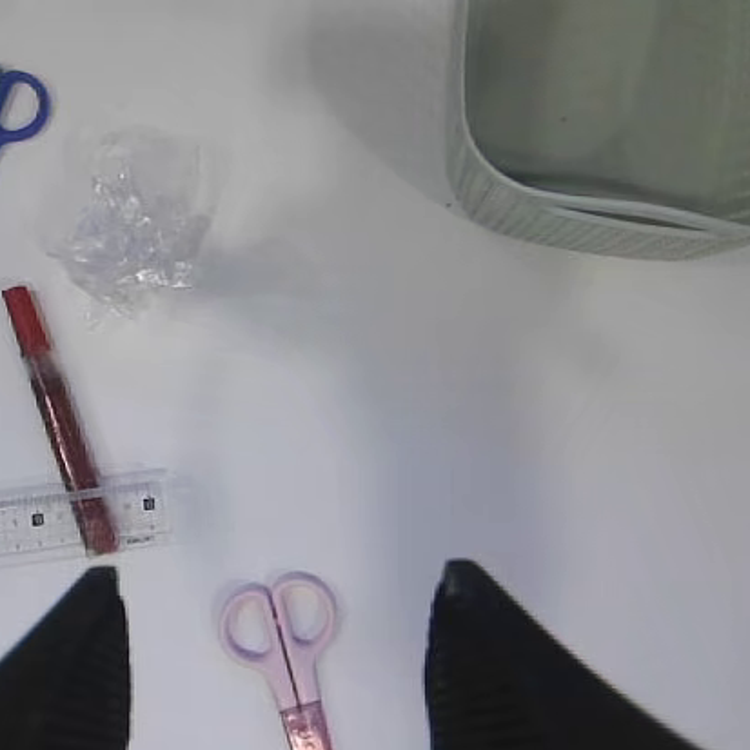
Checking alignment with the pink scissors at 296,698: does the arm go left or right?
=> right
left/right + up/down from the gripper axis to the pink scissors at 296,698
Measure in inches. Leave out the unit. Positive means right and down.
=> [0.5, 8.2]
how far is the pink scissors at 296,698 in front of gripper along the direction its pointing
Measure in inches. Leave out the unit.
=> 8.0
